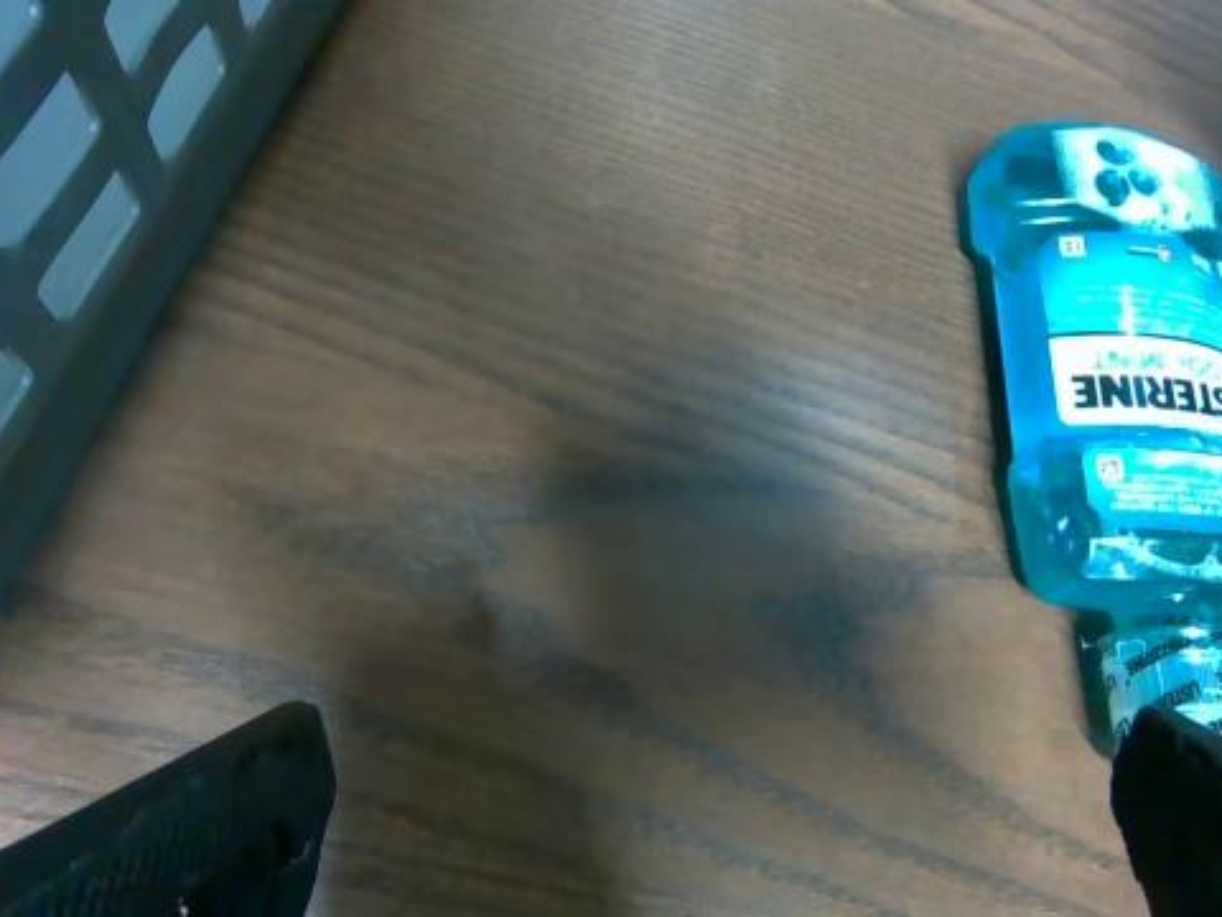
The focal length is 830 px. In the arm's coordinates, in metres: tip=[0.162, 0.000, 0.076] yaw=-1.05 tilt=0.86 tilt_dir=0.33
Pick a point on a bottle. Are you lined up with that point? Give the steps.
Bottle: pixel (1139, 406)
Going straight down, the gripper lands at: (615, 771)
Gap right in the picture ≈ 0.118 m
Gap up in the picture ≈ 0.083 m
Picture right, in the arm's axes = (cos(yaw), sin(yaw)) = (cos(-1.05), sin(-1.05)) = (0.498, -0.867)
Picture up, in the arm's axes = (-sin(yaw), cos(yaw)) = (0.867, 0.498)
Move = gap right × picture right + gap up × picture up = 0.118 × (0.498, -0.867) + 0.083 × (0.867, 0.498) = (0.131, -0.061) m
Target = tip + move = (0.162, 0.000) + (0.131, -0.061) = (0.293, -0.061) m
Distance to move = √(0.131² + (-0.061)²) = 0.145 m
Lined up (within 0.02 m)? 0.145 ≥ 0.02, so no
